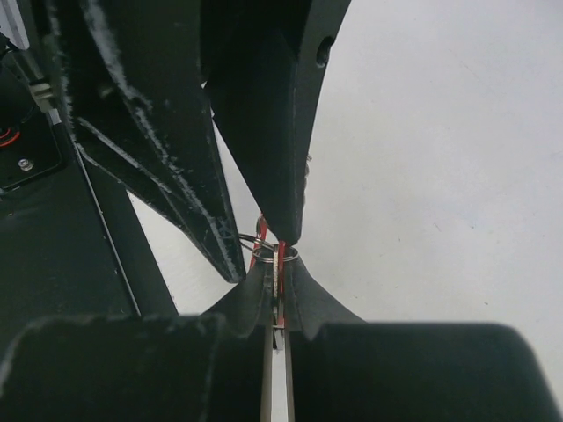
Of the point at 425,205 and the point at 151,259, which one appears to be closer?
the point at 151,259

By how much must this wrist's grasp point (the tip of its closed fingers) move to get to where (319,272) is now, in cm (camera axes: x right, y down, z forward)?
(3.7, 3.8, 18.4)

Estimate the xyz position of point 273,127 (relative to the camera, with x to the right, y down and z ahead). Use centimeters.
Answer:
(-0.3, -2.9, 11.4)

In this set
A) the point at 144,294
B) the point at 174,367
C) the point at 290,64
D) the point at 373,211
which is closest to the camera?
the point at 174,367

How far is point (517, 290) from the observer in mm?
328

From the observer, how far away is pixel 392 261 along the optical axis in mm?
339

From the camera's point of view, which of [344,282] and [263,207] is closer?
[263,207]

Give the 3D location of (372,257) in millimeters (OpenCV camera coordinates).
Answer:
(89, 41, 341)

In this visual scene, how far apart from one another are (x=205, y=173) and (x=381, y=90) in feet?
1.257

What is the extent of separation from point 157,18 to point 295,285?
7.3 cm

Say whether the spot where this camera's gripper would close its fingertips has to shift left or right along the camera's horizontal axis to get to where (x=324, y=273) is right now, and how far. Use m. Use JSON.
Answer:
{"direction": "right", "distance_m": 0.042}

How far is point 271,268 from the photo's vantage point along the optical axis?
0.394ft

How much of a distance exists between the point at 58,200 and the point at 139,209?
88 mm

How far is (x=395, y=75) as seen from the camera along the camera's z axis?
436 millimetres

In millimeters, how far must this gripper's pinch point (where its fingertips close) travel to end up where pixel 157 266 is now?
224

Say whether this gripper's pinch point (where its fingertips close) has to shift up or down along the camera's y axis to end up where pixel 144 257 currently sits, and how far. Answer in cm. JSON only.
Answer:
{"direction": "down", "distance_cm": 2.4}

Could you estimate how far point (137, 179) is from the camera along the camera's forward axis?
12.8cm

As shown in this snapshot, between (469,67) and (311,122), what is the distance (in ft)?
1.418

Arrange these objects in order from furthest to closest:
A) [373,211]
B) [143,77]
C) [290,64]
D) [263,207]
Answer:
[373,211]
[263,207]
[290,64]
[143,77]

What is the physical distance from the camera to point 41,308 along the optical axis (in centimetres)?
31.5

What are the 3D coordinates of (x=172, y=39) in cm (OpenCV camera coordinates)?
(-2.2, -3.5, 6.8)

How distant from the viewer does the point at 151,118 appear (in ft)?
0.259

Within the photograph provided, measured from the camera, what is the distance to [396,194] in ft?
1.208

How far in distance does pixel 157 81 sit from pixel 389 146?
35.6 cm

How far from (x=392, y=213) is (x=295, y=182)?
259mm

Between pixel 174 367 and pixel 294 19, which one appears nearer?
pixel 174 367

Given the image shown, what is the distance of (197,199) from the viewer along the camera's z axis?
110 mm
